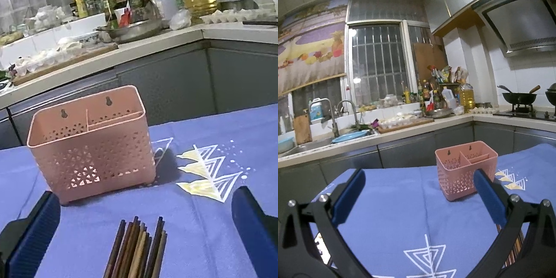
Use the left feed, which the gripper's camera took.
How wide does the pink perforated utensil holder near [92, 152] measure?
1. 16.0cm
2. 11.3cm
1

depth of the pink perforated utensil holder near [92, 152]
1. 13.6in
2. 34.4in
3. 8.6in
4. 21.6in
1

